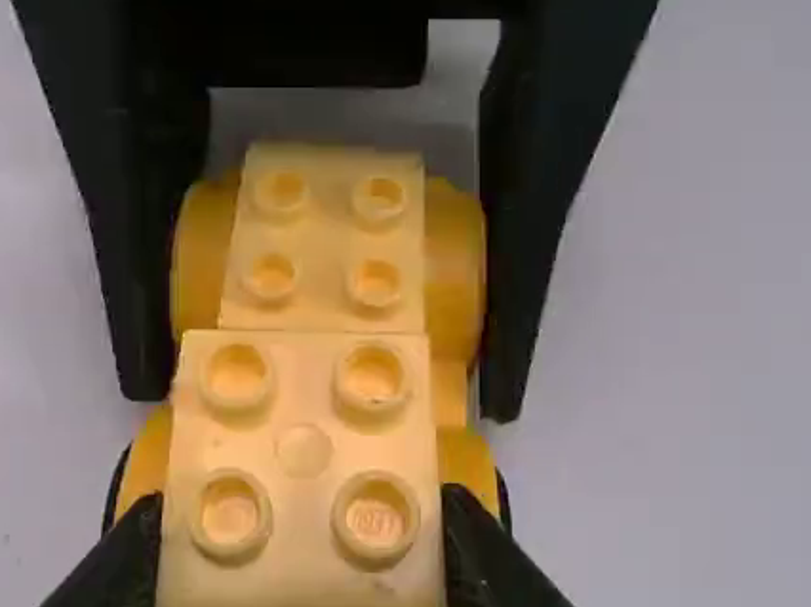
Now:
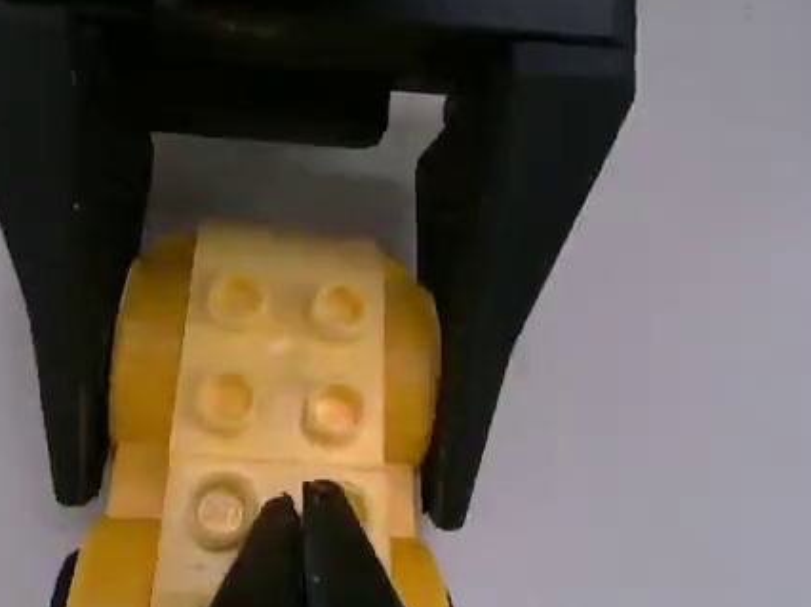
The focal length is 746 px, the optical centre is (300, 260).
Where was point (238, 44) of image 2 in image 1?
out of view
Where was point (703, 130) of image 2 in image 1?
[767, 39]
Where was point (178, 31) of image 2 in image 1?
out of view
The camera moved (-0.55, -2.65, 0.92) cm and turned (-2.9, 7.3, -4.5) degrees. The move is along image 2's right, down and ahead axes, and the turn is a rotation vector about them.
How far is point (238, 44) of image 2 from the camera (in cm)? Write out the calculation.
Same point in image 1: out of view, so can't triangulate
Depth by eye ≈ 11.3 cm
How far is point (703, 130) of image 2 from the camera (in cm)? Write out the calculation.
Same point in image 1: (767, 39)
Lens distortion: small
Corrected for the turn = (767, 39) rotated by (2.9, -7.3, 4.5) degrees = (665, 46)
Disparity in y = 46 − 130 = -84 px
Pixels from centre = 46 − 260 = -214 px
Depth = (focal length × move down − pixels from centre × move ahead) / disparity = (746 × (-2.65) − (-214) × 0.92) / (-84) = (-1976.9 − (-196.88)) / (-84) = -1780.02 / (-84) = 21.2 cm
